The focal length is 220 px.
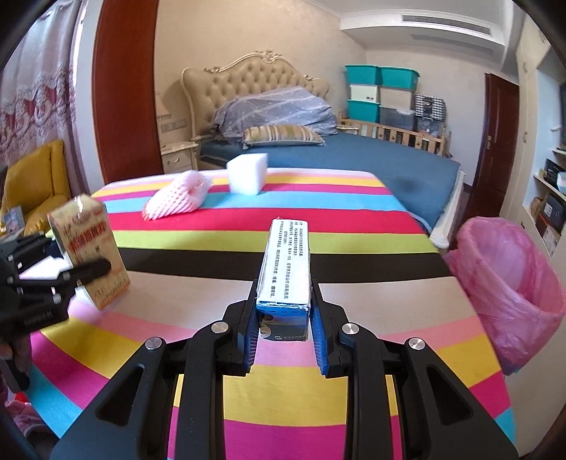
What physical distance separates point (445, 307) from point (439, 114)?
3.226 meters

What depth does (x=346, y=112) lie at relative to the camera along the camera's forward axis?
3217 millimetres

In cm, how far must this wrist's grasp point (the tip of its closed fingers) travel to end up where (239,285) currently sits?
8.8

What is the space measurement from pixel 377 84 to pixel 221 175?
3393mm

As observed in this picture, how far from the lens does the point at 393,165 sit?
3.598 ft

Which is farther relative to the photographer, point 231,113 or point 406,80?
point 406,80

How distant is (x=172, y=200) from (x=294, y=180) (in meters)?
0.243

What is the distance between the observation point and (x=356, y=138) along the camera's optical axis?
1.903 m

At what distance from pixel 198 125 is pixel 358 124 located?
8.290 ft

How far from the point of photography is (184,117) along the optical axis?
5.559 feet

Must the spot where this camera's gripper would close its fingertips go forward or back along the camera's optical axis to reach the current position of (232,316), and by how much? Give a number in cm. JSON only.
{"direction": "back", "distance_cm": 4.1}

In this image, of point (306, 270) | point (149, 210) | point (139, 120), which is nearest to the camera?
point (306, 270)

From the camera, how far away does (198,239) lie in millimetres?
267

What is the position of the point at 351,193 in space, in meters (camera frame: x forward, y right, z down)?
(0.386, 0.123, -0.075)

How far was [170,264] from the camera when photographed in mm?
224

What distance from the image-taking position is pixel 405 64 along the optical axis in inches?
101.14

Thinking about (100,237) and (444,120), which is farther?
(444,120)

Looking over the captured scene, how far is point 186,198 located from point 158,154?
0.639 metres

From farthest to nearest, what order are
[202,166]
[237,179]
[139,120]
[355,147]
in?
1. [202,166]
2. [355,147]
3. [139,120]
4. [237,179]

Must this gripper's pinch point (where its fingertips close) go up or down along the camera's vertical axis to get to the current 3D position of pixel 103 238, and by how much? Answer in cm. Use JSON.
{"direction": "up", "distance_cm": 3.2}

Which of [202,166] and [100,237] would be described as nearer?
[100,237]

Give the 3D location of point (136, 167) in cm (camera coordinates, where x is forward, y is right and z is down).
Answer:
(70.0, -59.5, -26.7)

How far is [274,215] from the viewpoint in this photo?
1.037ft

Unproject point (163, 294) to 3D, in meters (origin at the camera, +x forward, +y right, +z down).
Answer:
(0.188, -0.121, 0.060)

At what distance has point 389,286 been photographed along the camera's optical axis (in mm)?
196

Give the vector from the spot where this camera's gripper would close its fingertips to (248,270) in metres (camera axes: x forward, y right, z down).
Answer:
(0.091, -0.038, 0.002)

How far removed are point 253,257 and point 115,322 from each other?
167mm
